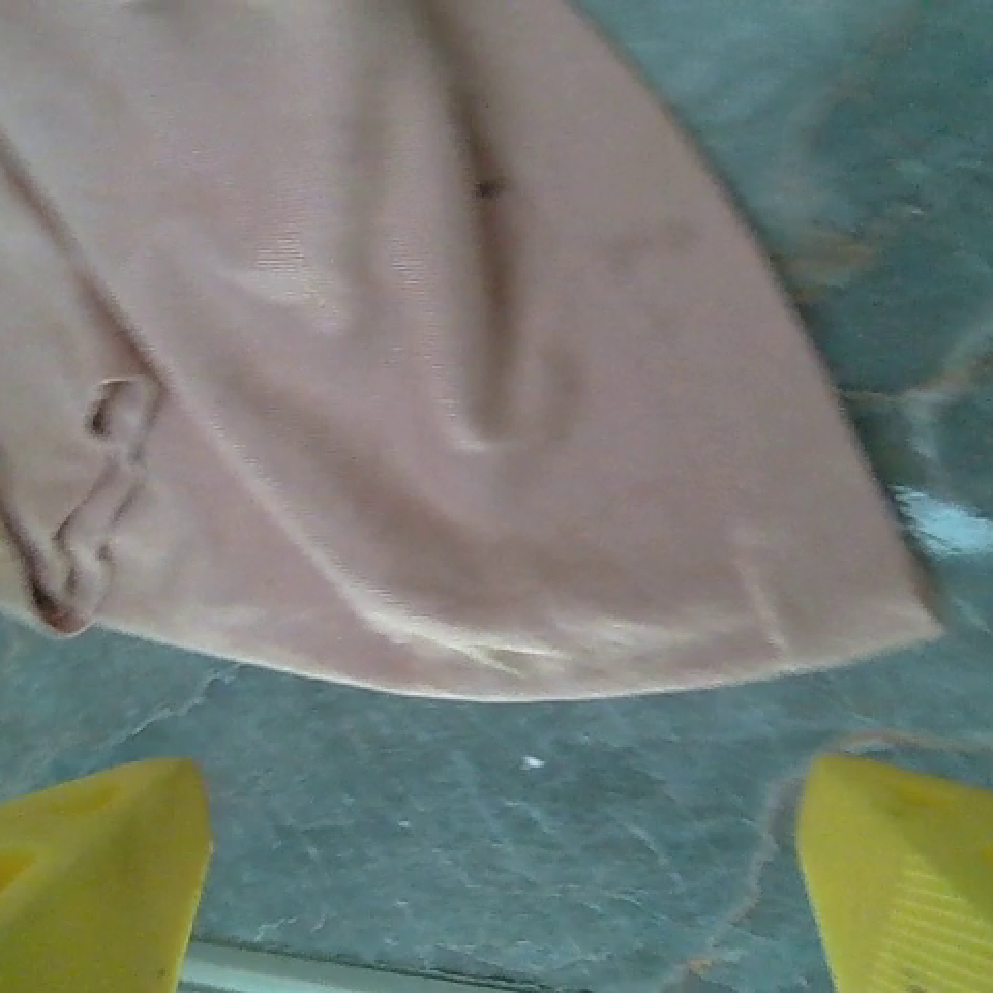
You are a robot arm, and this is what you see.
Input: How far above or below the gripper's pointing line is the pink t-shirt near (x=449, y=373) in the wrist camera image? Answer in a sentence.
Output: Move 0.030 metres up.
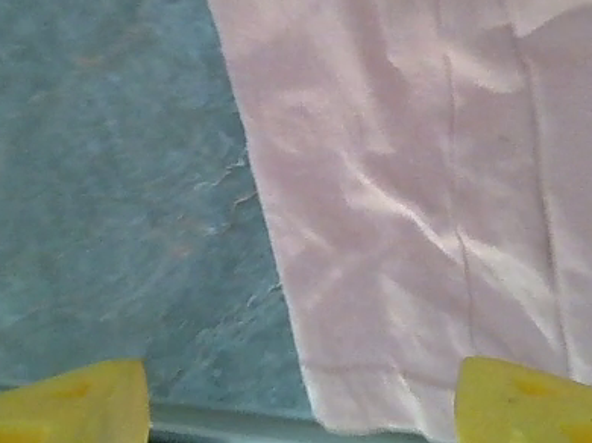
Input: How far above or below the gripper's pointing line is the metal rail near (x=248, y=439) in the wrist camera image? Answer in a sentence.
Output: Move 0.188 metres down.
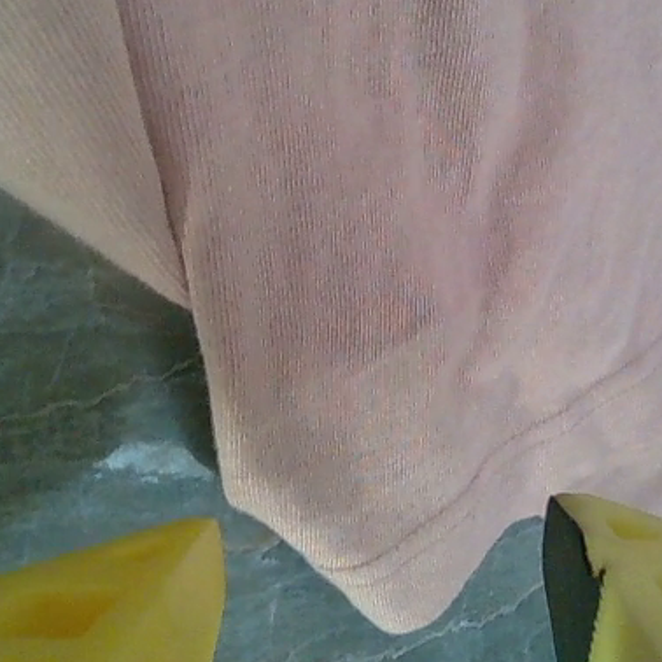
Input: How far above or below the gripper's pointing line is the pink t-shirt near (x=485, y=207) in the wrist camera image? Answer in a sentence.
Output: Move 0.026 metres up.
